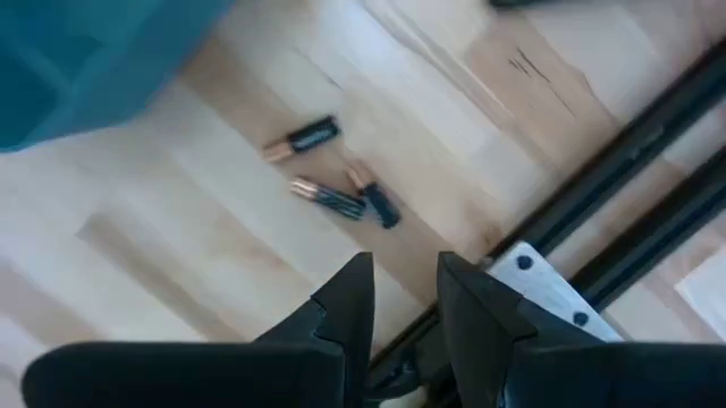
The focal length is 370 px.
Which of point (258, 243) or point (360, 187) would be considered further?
point (258, 243)

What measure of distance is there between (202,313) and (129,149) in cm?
12.3

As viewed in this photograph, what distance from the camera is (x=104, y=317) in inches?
10.41

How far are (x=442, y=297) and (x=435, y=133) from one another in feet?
0.52

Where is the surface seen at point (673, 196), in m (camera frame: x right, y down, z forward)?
(0.194, -0.007, 0.231)

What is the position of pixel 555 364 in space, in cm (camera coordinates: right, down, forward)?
(2.6, 2.2, 5.0)

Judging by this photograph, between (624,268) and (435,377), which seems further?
(624,268)

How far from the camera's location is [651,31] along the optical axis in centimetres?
22.1

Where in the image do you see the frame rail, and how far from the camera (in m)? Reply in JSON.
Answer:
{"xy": [600, 179], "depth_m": 0.220}

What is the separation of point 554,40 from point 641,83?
0.06 metres

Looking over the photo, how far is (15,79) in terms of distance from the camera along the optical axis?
0.692ft

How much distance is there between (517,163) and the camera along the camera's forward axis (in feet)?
0.78

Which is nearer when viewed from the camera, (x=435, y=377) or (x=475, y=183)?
(x=435, y=377)

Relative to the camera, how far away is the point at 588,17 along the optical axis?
0.22 metres

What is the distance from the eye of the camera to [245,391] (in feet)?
0.12

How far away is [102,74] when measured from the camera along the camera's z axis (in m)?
0.16

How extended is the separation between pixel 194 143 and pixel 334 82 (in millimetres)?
99

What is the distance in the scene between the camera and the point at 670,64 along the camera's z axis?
0.738 ft
